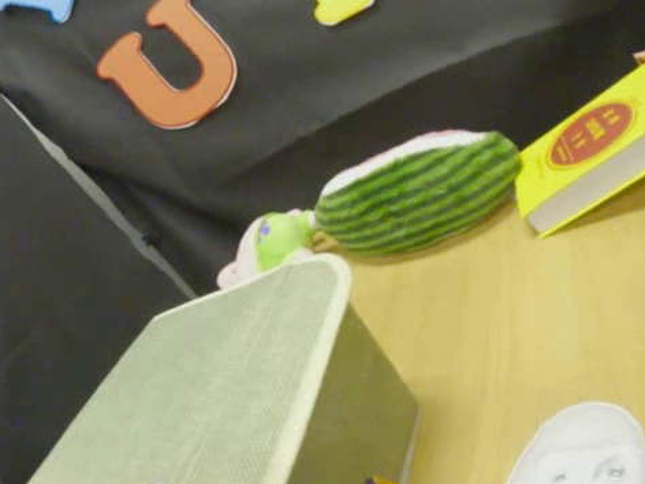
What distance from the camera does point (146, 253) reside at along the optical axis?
1.16 meters

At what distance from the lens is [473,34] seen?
23.90 inches

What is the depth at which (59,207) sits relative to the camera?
99.1 centimetres

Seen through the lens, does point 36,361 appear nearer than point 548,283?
No

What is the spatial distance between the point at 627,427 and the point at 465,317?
0.23m

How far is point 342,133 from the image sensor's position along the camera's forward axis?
78.2 cm

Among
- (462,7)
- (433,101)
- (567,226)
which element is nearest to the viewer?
(567,226)

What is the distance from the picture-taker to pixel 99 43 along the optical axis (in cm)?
78.1

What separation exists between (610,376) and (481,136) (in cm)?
38.1

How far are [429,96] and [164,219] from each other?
69.8 cm

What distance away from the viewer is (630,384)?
0.799 ft

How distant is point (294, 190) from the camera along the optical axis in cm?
88.2

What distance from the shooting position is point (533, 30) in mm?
564

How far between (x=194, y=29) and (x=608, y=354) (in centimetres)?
85.2

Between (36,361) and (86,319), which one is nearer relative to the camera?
(36,361)

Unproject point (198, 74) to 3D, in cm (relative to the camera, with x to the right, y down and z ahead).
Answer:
(-22.5, -38.6, 78.3)

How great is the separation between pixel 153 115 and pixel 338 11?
1.517 feet

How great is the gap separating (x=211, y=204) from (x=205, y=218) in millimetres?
62

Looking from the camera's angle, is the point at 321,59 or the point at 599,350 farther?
the point at 321,59

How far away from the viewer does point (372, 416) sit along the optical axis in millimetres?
259

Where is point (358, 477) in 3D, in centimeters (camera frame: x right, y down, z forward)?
(2.6, 15.4, 22.0)

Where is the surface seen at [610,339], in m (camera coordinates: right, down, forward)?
(0.238, 0.076, 0.293)

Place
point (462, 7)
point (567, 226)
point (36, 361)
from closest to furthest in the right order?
point (567, 226) → point (462, 7) → point (36, 361)
